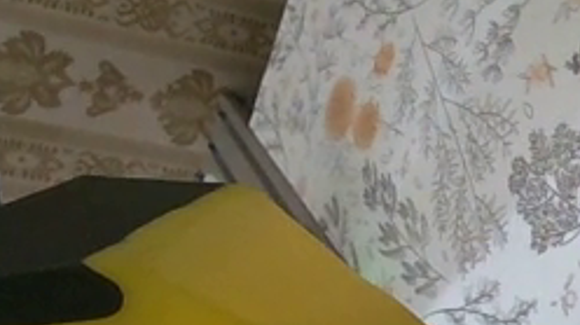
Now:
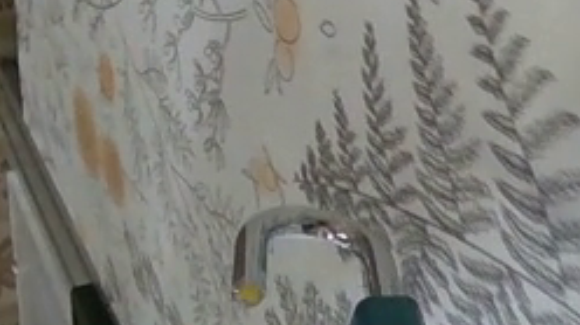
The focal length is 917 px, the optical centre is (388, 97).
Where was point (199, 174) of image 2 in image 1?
[472, 92]
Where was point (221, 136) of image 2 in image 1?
[503, 61]
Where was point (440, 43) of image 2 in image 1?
out of view
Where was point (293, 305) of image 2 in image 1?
[542, 143]
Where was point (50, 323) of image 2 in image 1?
hidden
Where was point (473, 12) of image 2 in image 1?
out of view
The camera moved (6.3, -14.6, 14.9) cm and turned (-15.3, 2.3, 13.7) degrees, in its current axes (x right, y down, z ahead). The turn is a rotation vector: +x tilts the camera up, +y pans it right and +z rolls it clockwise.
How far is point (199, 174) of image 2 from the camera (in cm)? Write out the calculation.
Match in image 1: (472, 92)
Lens distortion: small
Without the rotation = (472, 92) rotated by (15.3, -2.3, -13.7) degrees = (404, -173)
Parallax in y = -173 - 174 = -347 px
Pixels from centre = -173 - 97 = -270 px
Depth = (focal length * move down - pixels from centre * move ahead) / parallax = (917 * (-14.6) - (-270) * 14.9) / (-347) = (-13388.2 - (-4023)) / (-347) = -9365.2 / (-347) = 27.0 cm
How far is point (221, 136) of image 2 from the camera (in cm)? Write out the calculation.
Match in image 1: (503, 61)
Lens distortion: small
Without the rotation = (503, 61) rotated by (15.3, -2.3, -13.7) degrees = (428, -214)
Parallax in y = -214 - 136 = -350 px
Pixels from centre = -214 - 97 = -311 px
Depth = (focal length * move down - pixels from centre * move ahead) / parallax = (917 * (-14.6) - (-311) * 14.9) / (-350) = (-13388.2 - (-4633.9)) / (-350) = -8754.3 / (-350) = 25.0 cm
